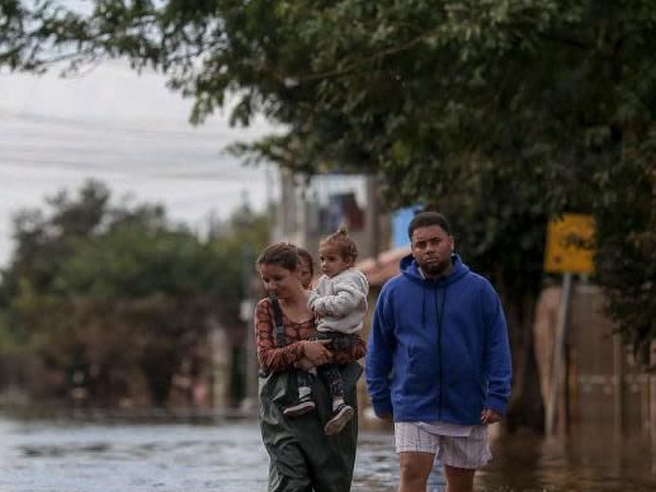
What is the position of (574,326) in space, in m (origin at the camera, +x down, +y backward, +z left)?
(1.27, -39.59, -3.89)

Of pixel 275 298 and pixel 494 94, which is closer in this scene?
pixel 275 298

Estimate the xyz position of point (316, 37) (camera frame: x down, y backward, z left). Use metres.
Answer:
(-1.85, -22.19, 0.10)

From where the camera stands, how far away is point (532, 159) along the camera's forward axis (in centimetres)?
2561

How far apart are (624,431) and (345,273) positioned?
21891mm

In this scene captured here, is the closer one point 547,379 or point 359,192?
point 547,379

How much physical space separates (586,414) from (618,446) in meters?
11.6

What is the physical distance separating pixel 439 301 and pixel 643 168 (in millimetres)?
7508

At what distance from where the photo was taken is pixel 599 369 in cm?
3868

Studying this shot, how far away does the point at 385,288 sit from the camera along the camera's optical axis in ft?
43.6

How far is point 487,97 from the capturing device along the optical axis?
2359cm

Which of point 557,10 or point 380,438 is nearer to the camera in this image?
point 557,10

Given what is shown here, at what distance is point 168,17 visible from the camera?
1047 inches

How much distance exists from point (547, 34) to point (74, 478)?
18.8 feet

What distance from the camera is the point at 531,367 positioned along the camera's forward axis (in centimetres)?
3461

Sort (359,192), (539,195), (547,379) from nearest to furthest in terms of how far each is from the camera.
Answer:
(539,195), (547,379), (359,192)

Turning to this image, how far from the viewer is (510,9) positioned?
66.7ft

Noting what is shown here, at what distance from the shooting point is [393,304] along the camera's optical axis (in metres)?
13.3

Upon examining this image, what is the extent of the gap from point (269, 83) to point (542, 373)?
1544 cm

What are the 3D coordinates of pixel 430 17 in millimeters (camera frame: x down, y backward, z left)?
(-1955, -21375, -877)

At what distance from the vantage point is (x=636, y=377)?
3647cm

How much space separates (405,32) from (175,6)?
18.0 feet

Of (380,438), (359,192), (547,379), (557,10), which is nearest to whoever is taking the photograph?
(557,10)
